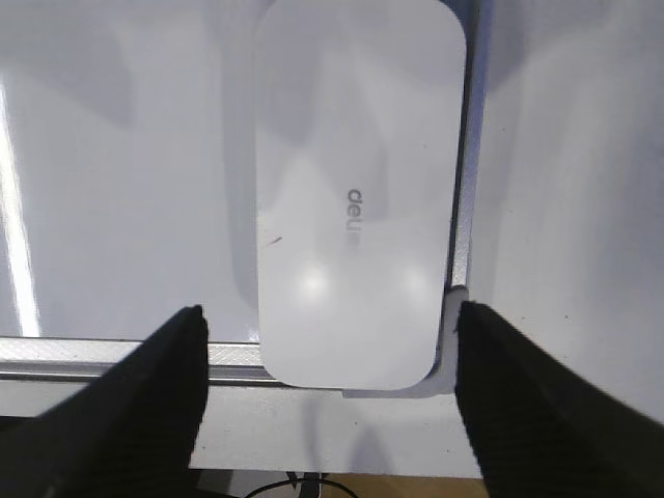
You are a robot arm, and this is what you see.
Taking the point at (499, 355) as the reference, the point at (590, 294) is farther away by 4.6 inches.
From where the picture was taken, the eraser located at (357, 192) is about 6.2 inches away.
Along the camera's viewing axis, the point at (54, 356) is 8.3 inches out.
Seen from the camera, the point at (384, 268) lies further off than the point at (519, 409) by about 3.0 inches.
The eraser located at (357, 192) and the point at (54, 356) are 5.9 inches apart.
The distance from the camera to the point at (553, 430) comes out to 3.0 inches.
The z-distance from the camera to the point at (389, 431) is 9.2 inches.
